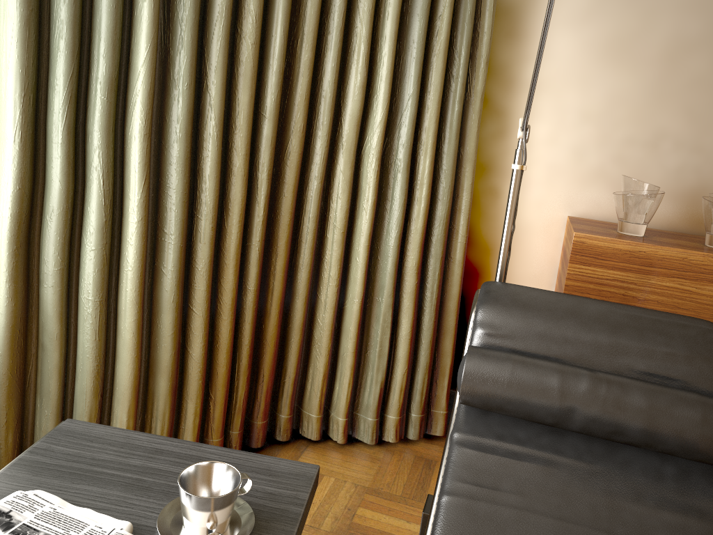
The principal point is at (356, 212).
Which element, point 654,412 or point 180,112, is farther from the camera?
point 180,112

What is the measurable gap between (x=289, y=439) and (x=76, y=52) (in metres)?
1.47

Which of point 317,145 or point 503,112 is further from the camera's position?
point 503,112

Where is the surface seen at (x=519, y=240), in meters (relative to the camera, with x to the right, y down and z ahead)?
(0.64, 0.11, 2.43)

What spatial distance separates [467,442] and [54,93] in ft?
4.24

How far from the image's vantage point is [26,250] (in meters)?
1.61

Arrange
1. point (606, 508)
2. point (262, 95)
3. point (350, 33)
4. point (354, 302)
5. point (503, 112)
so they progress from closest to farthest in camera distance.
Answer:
point (606, 508) < point (262, 95) < point (350, 33) < point (354, 302) < point (503, 112)

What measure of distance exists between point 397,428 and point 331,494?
0.40m

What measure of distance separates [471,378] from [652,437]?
0.36m

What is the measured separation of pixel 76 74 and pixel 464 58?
1.23m

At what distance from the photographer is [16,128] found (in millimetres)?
1514

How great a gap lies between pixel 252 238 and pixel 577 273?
40.7 inches

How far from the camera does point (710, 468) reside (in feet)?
4.14

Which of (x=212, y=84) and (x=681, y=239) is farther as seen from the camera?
(x=681, y=239)

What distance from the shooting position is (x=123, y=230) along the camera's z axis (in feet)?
5.53

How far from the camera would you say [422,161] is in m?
2.13

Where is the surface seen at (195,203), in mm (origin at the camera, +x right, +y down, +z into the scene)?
(-468, -26, 1787)

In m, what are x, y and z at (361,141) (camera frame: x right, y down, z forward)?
(0.02, -0.24, 2.08)

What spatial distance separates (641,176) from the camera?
2.28m

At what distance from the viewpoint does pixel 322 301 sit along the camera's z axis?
6.96 feet

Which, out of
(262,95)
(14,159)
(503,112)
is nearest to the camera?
(14,159)

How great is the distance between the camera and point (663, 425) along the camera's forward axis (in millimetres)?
1213

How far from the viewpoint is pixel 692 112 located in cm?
221
